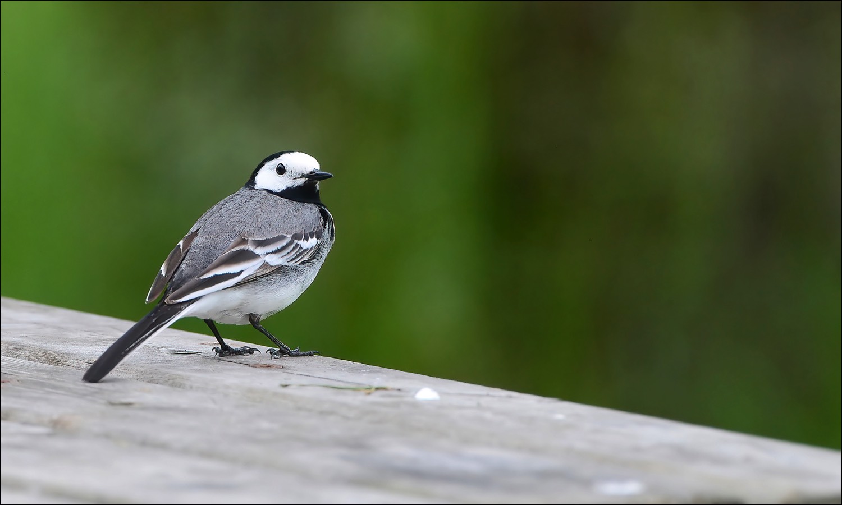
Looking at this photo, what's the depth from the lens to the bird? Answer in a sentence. The distance from the camera to the bird is 60.6 cm.
